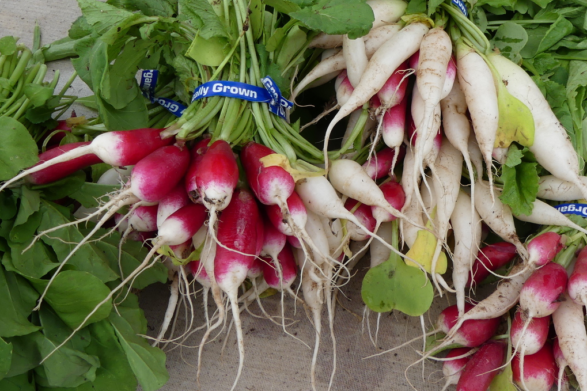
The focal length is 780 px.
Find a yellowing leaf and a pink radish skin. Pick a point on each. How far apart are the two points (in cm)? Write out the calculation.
Yellowing leaf: pixel (511, 117), depth ~ 51.5 cm
Pink radish skin: pixel (237, 261), depth ~ 47.2 cm
Gap across the image ~ 19.3 cm
Depth gap = 51.5 - 47.2 = 4.3 cm
Straight-line distance = sqrt(gap across the image**2 + depth gap**2) = sqrt(19.3**2 + 4.3**2) = 19.8 cm
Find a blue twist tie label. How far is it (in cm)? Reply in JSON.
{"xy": [246, 94], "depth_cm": 49.5}
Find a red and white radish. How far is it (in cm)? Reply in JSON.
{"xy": [102, 150], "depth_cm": 47.1}
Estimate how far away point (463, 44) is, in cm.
54.5
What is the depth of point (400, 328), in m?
0.557
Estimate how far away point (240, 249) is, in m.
0.471
